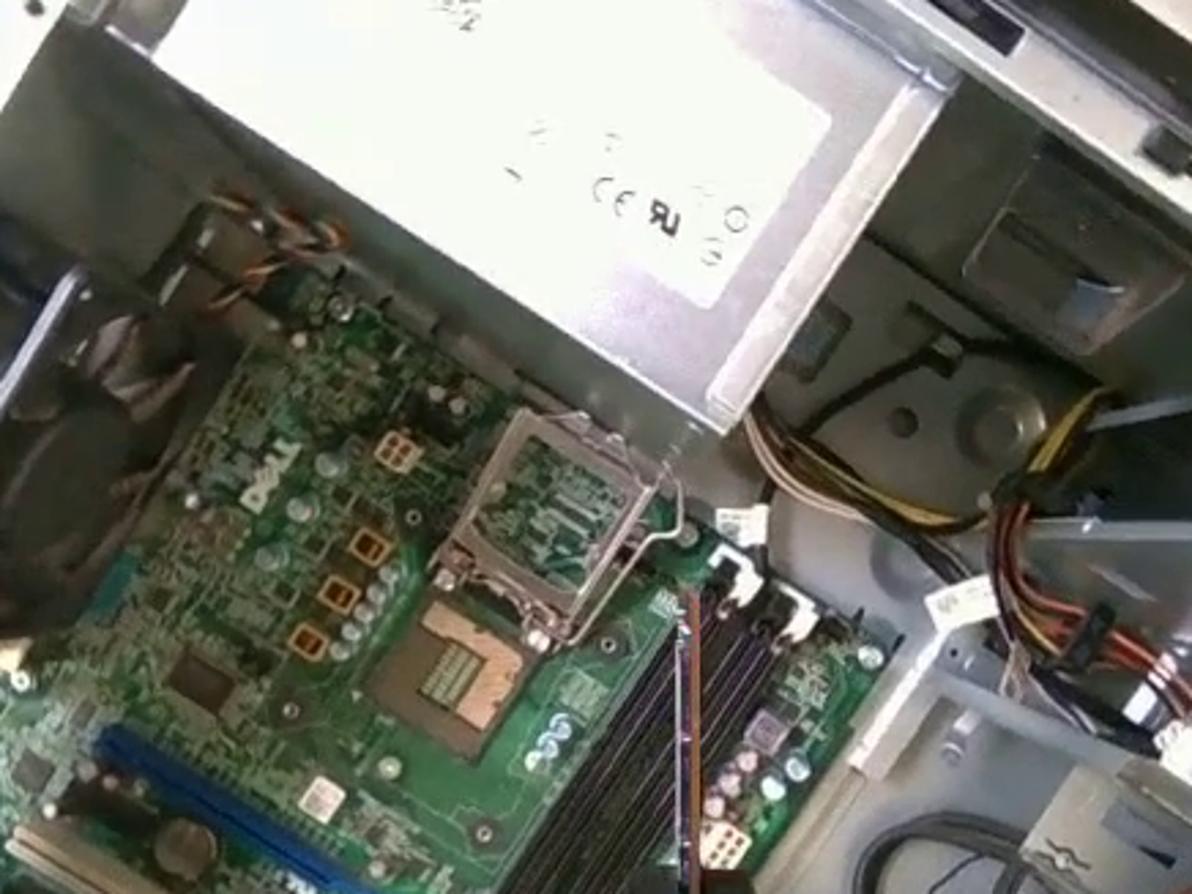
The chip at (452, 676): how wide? That'd be about 4 centimetres.
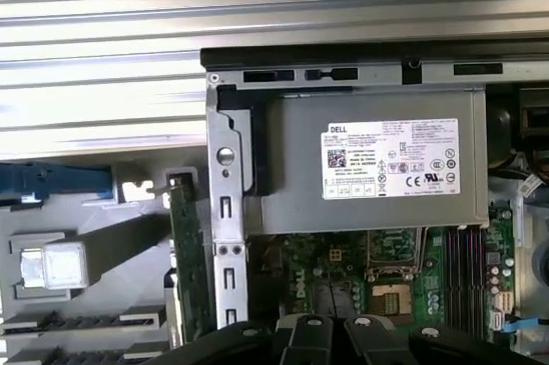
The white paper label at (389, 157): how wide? That'd be about 4 centimetres.
